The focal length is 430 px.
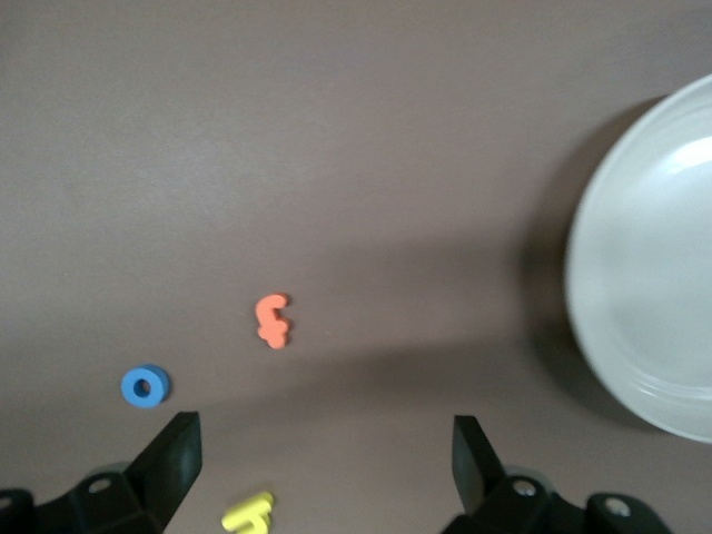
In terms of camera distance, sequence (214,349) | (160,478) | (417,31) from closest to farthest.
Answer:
(160,478)
(417,31)
(214,349)

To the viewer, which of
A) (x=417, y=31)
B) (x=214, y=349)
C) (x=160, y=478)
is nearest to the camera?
(x=160, y=478)

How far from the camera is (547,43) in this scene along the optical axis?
228mm

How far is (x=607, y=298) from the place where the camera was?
23.7 centimetres

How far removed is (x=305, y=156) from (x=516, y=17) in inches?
5.29

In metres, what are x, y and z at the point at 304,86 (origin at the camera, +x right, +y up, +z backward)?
(-0.030, 0.099, -0.233)

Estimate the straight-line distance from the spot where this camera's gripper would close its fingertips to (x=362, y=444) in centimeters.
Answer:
10.9

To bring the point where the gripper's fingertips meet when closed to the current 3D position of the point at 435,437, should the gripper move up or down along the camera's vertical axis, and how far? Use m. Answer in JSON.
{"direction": "down", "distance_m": 0.043}

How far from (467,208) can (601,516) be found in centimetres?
17.1

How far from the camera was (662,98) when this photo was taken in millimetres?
230

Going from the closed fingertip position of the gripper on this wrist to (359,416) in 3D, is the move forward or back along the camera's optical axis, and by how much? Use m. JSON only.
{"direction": "forward", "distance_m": 0.095}

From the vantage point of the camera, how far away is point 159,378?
24.9 centimetres

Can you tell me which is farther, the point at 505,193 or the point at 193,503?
the point at 193,503

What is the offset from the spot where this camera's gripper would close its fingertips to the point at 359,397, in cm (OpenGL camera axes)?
(1.1, -1.7, -9.3)

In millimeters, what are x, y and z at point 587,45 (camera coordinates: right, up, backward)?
(122, 119, -227)

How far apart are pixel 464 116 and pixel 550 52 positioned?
0.182 feet

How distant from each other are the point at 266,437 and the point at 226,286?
0.096 meters

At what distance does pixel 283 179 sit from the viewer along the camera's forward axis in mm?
240

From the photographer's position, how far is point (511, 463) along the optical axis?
26.1 cm

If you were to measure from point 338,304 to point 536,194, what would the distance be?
5.00 inches

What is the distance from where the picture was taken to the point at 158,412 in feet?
0.855

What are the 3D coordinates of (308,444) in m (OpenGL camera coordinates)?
(-0.031, -0.107, -0.262)

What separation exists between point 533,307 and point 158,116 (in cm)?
23.7

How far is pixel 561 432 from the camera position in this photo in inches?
10.12

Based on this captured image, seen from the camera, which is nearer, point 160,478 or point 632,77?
point 160,478

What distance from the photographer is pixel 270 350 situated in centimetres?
25.4

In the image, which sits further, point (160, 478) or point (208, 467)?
point (208, 467)
